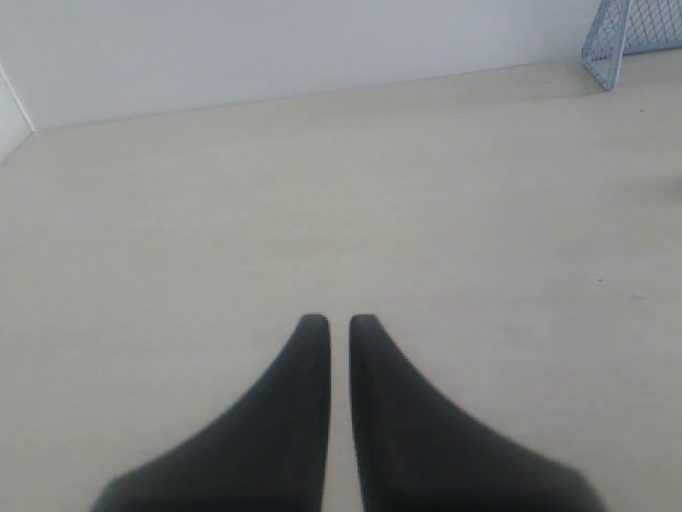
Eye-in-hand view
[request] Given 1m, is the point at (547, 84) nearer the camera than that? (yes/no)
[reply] yes
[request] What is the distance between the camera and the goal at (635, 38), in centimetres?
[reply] about 59.4cm
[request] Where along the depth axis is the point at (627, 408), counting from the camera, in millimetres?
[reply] about 283mm
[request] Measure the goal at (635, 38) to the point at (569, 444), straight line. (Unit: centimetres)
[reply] about 51.4cm
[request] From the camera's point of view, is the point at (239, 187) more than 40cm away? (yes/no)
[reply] yes
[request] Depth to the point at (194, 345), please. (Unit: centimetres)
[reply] about 36.4cm
